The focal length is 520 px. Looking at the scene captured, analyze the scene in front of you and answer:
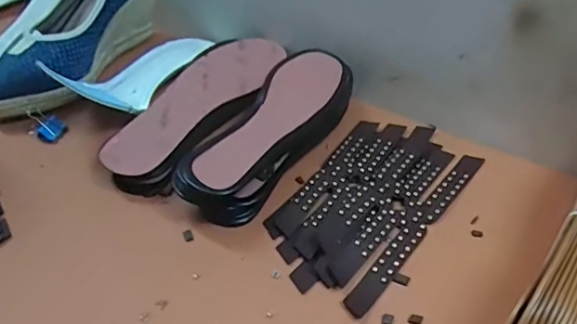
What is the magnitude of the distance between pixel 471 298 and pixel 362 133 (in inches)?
7.56

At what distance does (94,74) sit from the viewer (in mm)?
536

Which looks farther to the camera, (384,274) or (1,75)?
(1,75)

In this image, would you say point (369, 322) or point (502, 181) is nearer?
point (369, 322)

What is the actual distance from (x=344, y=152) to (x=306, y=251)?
0.118m

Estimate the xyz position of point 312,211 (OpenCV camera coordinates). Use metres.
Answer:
(0.021, 0.042, 0.438)

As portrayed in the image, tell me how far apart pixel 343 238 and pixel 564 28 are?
25.3 cm

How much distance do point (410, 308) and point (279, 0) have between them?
1.159 ft

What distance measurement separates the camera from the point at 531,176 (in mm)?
484

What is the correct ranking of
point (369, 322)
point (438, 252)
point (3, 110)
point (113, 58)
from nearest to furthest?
point (369, 322)
point (438, 252)
point (3, 110)
point (113, 58)

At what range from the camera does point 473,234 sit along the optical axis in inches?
17.18

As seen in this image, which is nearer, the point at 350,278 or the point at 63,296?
the point at 350,278

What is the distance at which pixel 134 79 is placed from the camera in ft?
1.799

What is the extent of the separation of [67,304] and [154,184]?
126mm

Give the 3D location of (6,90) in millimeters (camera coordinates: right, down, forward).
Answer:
(-261, -66, 495)

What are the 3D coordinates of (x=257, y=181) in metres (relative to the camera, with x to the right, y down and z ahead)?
(-0.025, 0.016, 0.426)

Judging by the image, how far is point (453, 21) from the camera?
516 millimetres

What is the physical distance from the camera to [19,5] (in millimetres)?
620

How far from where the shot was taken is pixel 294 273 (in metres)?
0.397

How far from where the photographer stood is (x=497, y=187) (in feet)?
1.552

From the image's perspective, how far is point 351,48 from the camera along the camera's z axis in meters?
0.554

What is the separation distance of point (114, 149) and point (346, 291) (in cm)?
22.1

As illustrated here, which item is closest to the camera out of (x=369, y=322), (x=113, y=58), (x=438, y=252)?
(x=369, y=322)
